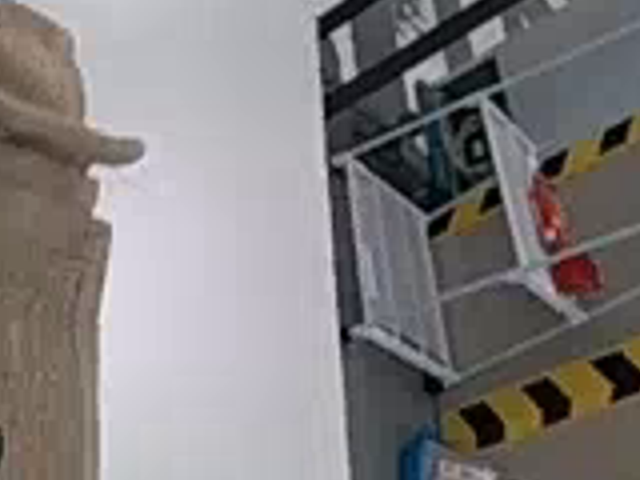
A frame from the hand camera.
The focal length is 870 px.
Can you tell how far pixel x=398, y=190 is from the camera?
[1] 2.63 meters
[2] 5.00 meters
1
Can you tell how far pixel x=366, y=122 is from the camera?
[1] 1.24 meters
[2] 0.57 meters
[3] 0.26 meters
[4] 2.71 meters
4
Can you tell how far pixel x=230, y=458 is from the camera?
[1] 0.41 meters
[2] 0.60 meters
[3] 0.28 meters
1
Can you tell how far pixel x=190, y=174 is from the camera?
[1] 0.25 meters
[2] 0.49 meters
2
